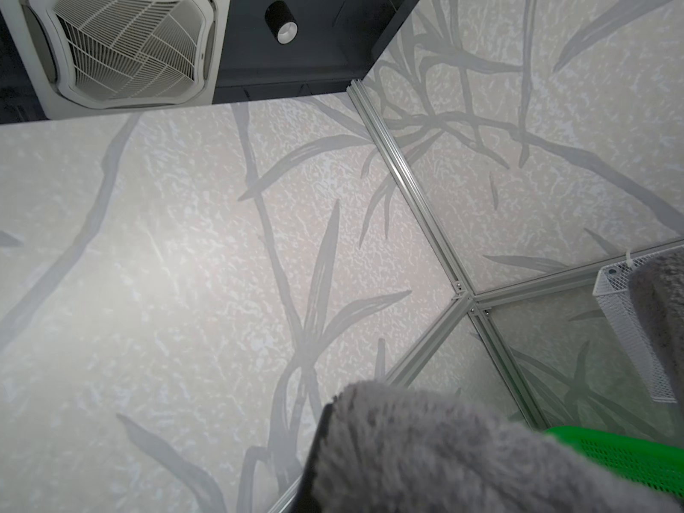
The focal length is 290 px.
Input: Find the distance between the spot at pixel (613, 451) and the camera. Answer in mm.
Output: 517 mm.
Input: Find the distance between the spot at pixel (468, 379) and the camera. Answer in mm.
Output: 651 mm.
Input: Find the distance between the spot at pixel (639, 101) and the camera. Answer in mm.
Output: 415 mm.
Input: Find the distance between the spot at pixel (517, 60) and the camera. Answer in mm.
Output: 494 mm.
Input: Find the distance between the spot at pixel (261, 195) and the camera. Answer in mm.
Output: 506 mm.
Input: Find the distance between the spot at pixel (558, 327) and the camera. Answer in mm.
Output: 603 mm.
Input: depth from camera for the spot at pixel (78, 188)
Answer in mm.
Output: 368 mm.
